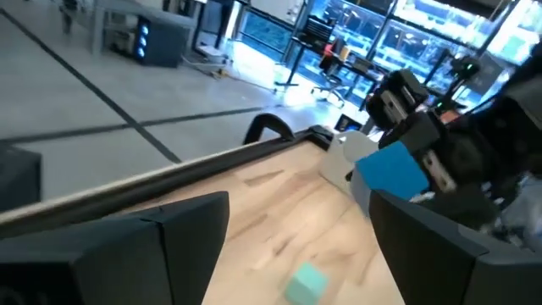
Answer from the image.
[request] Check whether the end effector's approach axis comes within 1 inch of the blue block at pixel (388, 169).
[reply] nope
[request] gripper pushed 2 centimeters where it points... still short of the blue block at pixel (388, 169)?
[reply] yep
